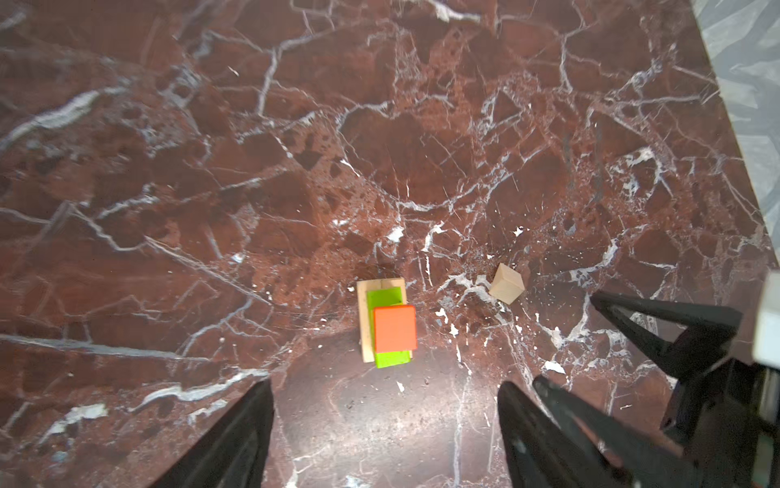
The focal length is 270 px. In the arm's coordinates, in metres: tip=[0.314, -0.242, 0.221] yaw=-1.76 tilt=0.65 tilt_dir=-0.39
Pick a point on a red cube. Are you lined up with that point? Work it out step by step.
Red cube: at (395, 328)
Going straight down, the gripper lands at: (355, 327)
Error right in the picture ≈ 0.024 m
Error up in the picture ≈ 0.010 m
Picture right, in the arm's axes = (cos(yaw), sin(yaw)) = (cos(-1.76), sin(-1.76)) = (-0.188, -0.982)
Picture up, in the arm's axes = (-sin(yaw), cos(yaw)) = (0.982, -0.188)
Move = error right * picture right + error up * picture up = 0.024 * (-0.188, -0.982) + 0.010 * (0.982, -0.188) = (0.005, -0.025) m
New position = tip + move = (0.314, -0.242) + (0.005, -0.025) = (0.319, -0.267) m
Length of the move = sqrt(0.005^2 + (-0.025)^2) = 0.025 m
Lined up (within 0.02 m)? 0.025 >= 0.02, so no
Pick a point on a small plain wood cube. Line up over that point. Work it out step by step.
Small plain wood cube: at (506, 288)
Going straight down, the gripper lands at: (355, 327)
Error right in the picture ≈ 0.174 m
Error up in the picture ≈ 0.038 m
Picture right, in the arm's axes = (cos(yaw), sin(yaw)) = (cos(-1.76), sin(-1.76)) = (-0.188, -0.982)
Picture up, in the arm's axes = (-sin(yaw), cos(yaw)) = (0.982, -0.188)
Move = error right * picture right + error up * picture up = 0.174 * (-0.188, -0.982) + 0.038 * (0.982, -0.188) = (0.005, -0.178) m
New position = tip + move = (0.314, -0.242) + (0.005, -0.178) = (0.319, -0.420) m
Length of the move = sqrt(0.005^2 + (-0.178)^2) = 0.178 m
Lined up already (within 0.02 m)? 0.178 >= 0.02, so no
